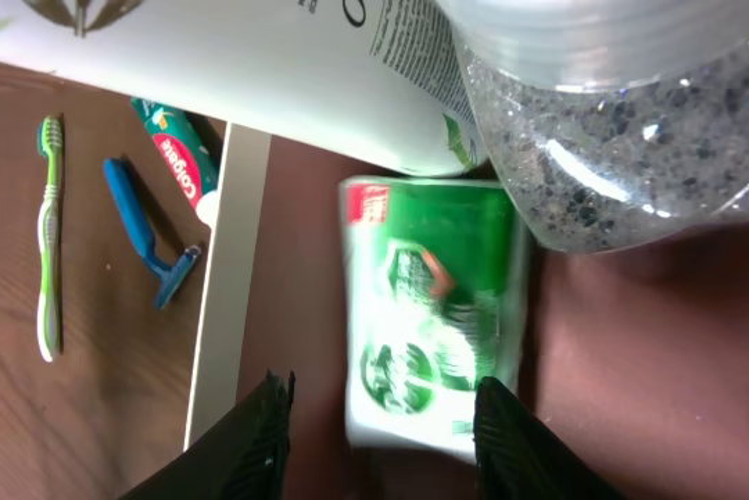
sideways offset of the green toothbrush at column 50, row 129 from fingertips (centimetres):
left by 25.6
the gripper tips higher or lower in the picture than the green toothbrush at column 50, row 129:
lower
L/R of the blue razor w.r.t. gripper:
left
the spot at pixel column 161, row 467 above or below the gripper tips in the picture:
below
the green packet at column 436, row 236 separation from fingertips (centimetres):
5.5
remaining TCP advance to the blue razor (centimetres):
14.7
